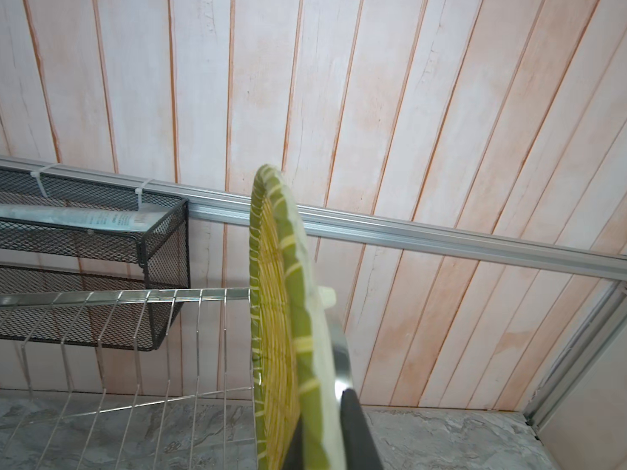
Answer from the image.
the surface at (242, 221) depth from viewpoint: 39cm
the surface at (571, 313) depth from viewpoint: 52cm
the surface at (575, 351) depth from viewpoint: 53cm
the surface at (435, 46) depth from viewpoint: 34cm
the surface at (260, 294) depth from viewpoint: 19cm
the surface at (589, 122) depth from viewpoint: 38cm
